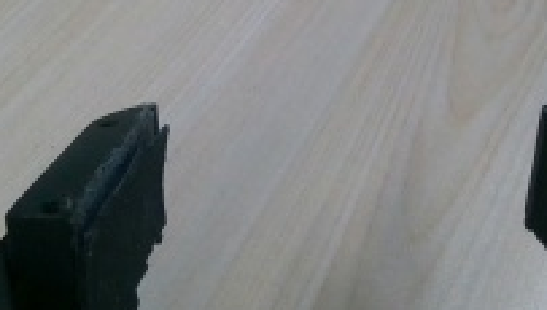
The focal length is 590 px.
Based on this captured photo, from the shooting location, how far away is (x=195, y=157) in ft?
0.543

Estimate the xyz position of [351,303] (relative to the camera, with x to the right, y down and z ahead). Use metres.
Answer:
(0.019, 0.036, 0.146)

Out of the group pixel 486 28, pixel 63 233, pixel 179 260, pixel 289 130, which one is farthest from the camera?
pixel 486 28

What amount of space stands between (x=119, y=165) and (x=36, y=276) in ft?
0.058

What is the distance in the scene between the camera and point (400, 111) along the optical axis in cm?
17.6

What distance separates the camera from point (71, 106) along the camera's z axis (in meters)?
0.173

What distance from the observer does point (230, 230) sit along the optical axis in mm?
155

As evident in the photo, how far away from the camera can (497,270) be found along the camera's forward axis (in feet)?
0.498

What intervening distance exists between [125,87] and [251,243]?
0.206ft

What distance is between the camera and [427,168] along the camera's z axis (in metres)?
0.166

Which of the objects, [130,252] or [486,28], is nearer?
[130,252]

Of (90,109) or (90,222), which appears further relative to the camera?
(90,109)

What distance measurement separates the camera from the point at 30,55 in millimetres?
182

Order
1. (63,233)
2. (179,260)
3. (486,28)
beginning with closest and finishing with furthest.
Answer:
1. (63,233)
2. (179,260)
3. (486,28)

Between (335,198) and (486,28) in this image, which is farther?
(486,28)

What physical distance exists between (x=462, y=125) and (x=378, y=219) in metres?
0.042

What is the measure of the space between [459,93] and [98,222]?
13.7 centimetres

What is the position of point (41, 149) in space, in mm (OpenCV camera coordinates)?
(-64, -2, 165)

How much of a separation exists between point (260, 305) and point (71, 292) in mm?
81

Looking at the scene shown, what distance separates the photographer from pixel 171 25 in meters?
0.190

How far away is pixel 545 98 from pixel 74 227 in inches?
6.25

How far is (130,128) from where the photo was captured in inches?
3.47

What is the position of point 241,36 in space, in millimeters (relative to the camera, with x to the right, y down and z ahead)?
(-10, -39, 189)
